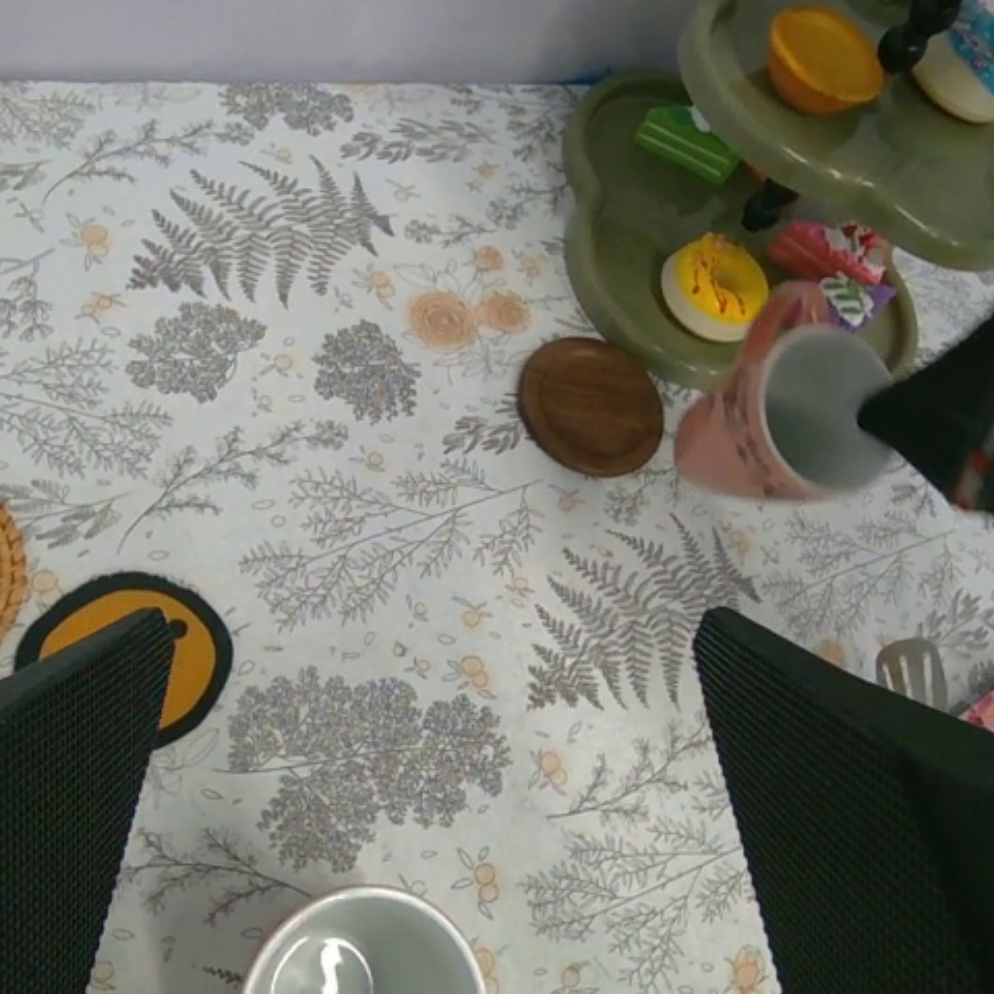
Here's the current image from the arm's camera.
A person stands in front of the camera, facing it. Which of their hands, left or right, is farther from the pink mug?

right

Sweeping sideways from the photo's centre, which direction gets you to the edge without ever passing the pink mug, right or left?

left

